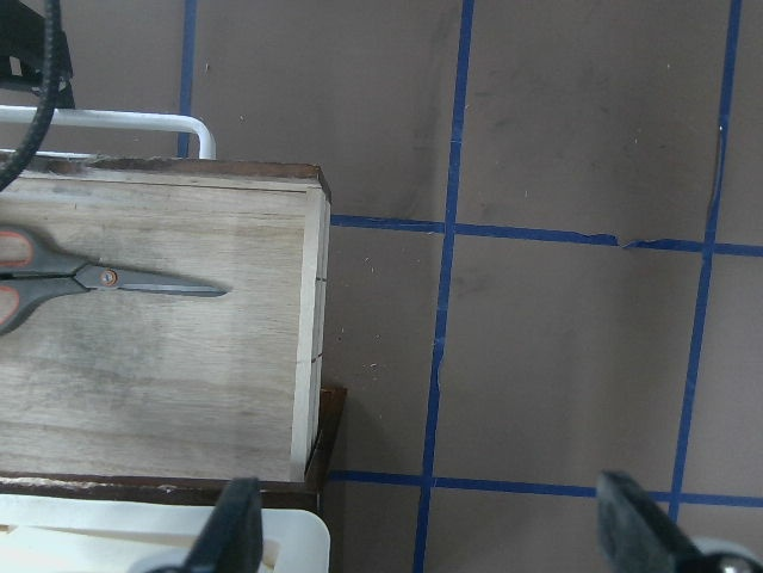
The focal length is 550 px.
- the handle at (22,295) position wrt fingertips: 22.2 centimeters to the left; 3.7 centimeters up; 16.0 centimeters forward
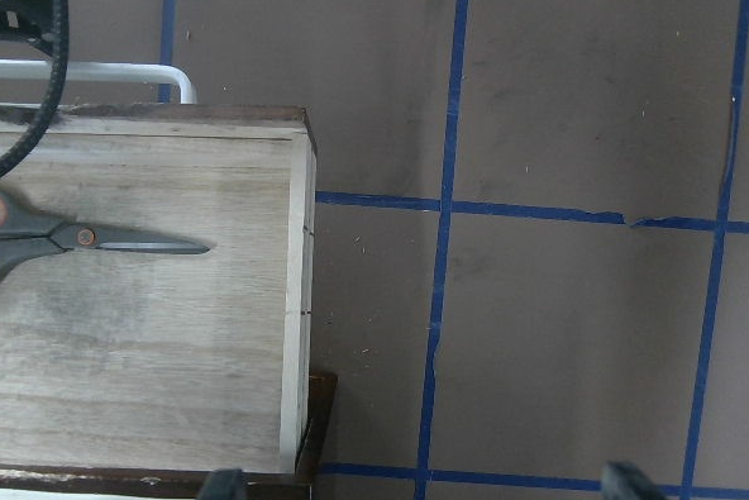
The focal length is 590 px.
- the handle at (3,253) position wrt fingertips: 25.9 centimeters to the left; 4.3 centimeters up; 22.8 centimeters forward
